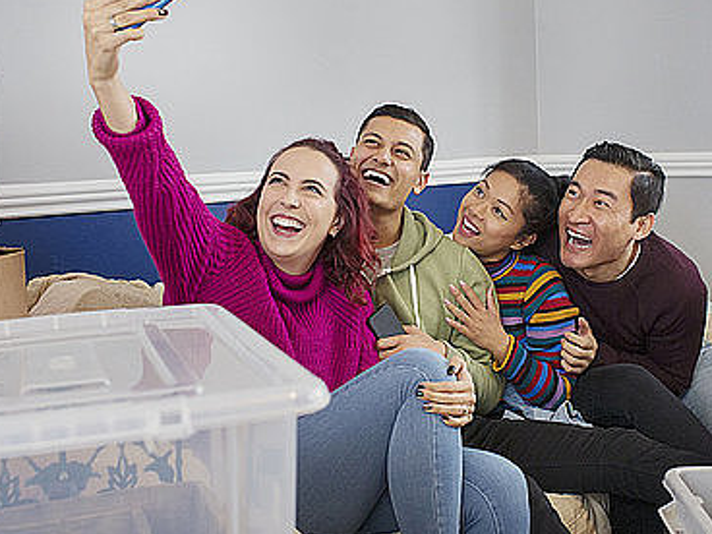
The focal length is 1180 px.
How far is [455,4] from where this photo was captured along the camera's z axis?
3.23 metres

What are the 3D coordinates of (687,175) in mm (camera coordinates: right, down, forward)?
(913, -253, 3208)

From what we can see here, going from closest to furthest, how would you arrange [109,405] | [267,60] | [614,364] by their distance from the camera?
[109,405], [614,364], [267,60]

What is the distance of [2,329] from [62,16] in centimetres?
169

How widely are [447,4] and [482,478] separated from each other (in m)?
1.72

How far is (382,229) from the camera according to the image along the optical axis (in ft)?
7.42

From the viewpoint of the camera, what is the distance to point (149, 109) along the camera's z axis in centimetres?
179

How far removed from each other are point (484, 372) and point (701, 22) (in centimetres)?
146

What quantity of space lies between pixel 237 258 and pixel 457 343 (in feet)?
1.75

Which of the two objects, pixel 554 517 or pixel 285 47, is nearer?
pixel 554 517

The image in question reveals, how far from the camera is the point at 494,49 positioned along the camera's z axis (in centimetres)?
332

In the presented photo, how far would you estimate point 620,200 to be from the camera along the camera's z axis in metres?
2.30

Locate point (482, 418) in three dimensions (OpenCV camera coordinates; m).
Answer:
(0.24, 0.28, 2.21)

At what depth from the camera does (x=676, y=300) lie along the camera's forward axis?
7.56 feet

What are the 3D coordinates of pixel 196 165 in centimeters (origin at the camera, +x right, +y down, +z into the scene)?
(-38, -24, 283)

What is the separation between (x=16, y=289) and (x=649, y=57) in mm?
2098

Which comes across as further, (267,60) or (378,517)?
(267,60)

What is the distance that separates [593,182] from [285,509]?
158cm

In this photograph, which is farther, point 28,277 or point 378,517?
point 28,277

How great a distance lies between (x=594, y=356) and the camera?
7.44ft

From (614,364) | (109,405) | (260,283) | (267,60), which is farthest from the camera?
(267,60)

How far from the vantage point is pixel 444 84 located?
3229 millimetres

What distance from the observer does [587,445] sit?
82.2 inches
